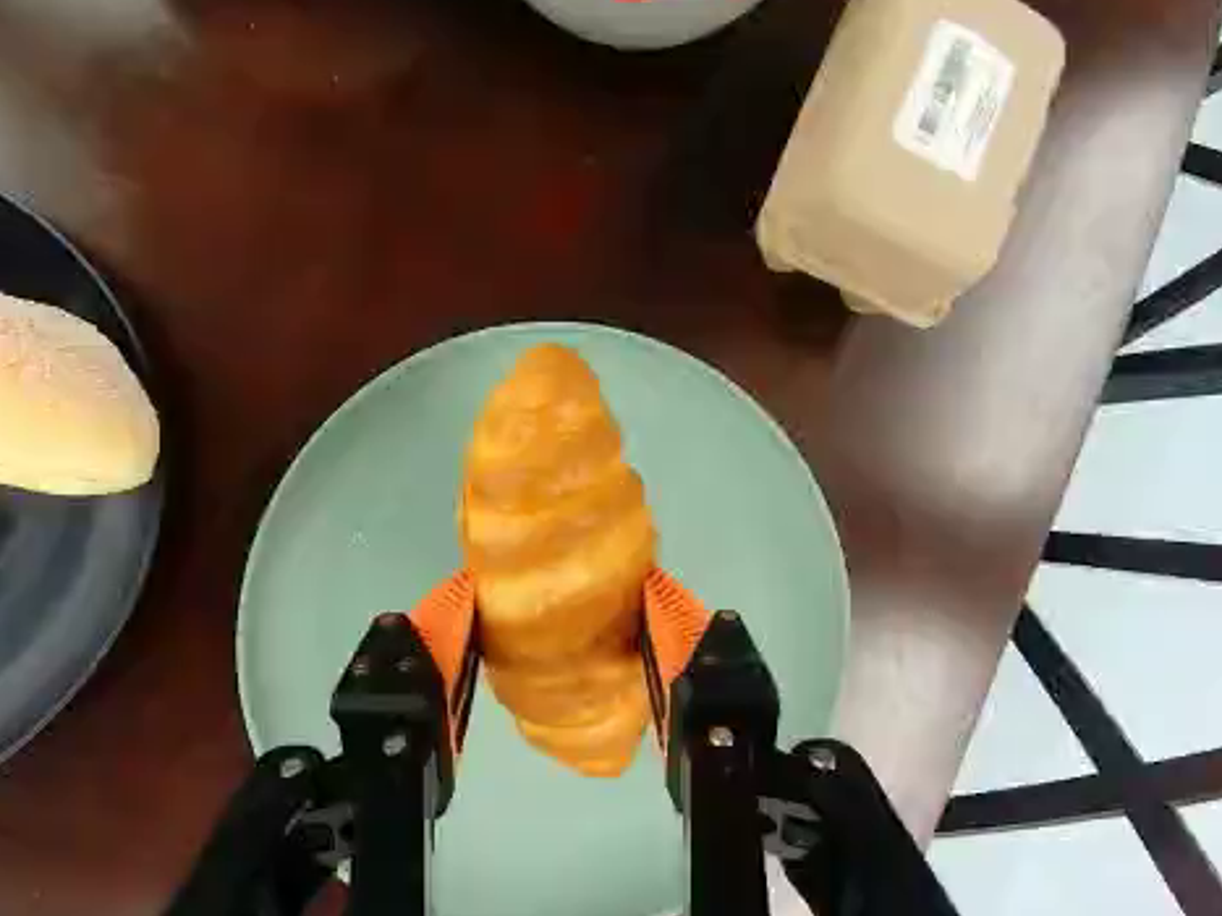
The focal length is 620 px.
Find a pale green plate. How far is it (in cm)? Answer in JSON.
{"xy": [331, 524], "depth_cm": 25.8}
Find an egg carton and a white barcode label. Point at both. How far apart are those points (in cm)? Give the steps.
Egg carton: at (851, 129), depth ~ 24.5 cm
White barcode label: at (953, 105), depth ~ 24.8 cm
Gap in the image plane ~ 4.5 cm
Depth gap = 24.8 - 24.5 = 0.3 cm
Total distance = sqrt(gap in the image plane**2 + depth gap**2) = sqrt(4.5**2 + 0.3**2) = 4.5 cm
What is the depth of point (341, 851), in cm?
11.6
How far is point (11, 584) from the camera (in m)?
0.246
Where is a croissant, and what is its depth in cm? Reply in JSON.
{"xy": [561, 524], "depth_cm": 16.8}
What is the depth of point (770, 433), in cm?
28.3
